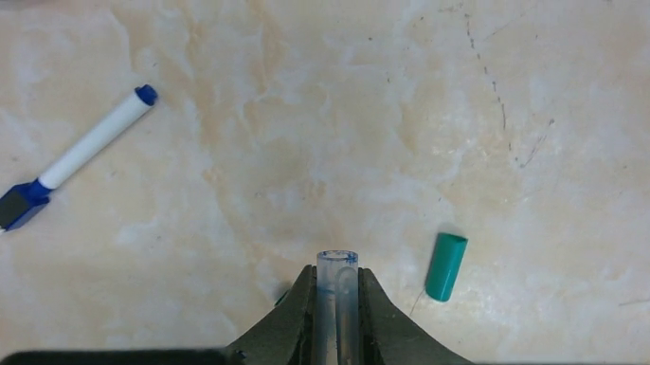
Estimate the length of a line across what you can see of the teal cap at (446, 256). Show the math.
True size ≈ 3.1 cm
Edges: (435, 298), (453, 234)
Size in pixels = sqrt((453 - 435)^2 + (298 - 234)^2) = 66 px
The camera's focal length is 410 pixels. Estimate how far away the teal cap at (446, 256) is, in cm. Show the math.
Depth = focal length * true size / size in pixels = 410 * 3.1 / 66 = 19.3 cm
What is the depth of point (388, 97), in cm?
17.7
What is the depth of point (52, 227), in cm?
20.8
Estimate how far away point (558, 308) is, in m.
0.195
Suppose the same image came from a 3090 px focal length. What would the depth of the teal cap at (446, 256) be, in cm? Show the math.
Depth = focal length * true size / size in pixels = 3090 * 3.1 / 66 = 145.1 cm
